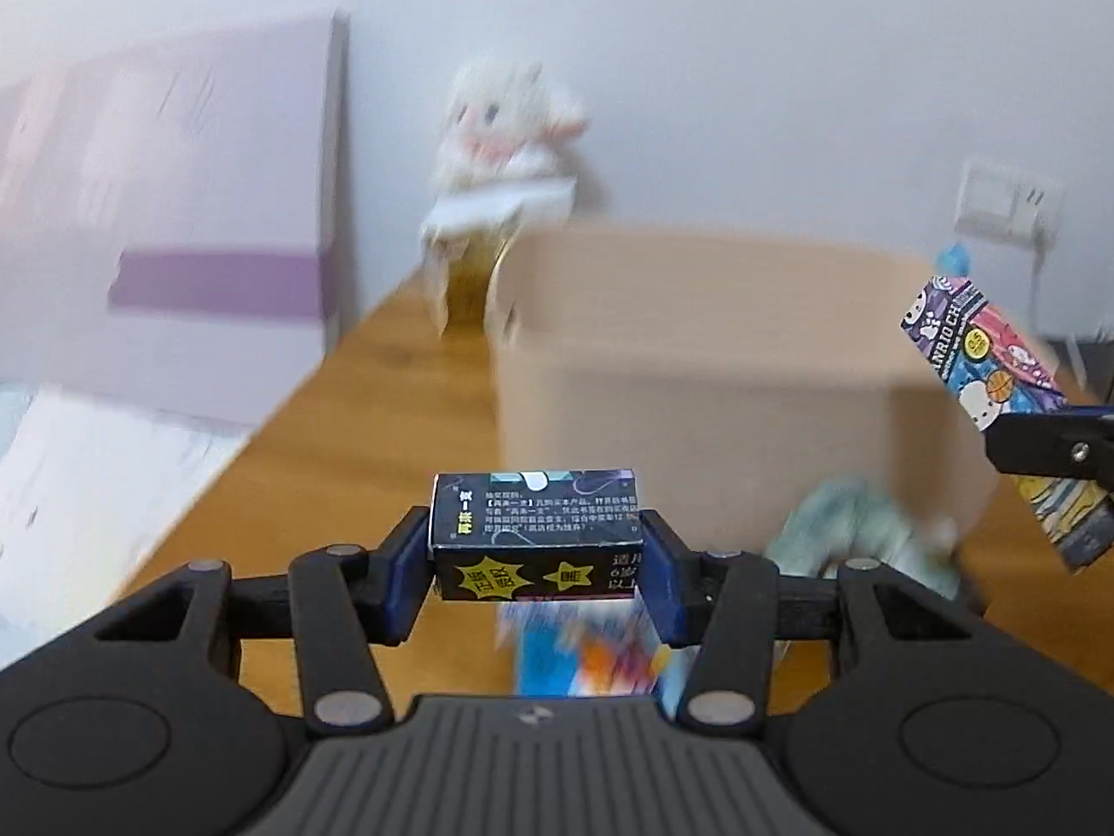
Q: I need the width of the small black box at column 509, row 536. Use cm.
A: 3.0 centimeters
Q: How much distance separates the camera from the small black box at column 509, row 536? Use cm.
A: 13.5 centimeters
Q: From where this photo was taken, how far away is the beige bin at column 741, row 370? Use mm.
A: 232 millimeters
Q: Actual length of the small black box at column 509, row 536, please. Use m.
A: 0.046 meters
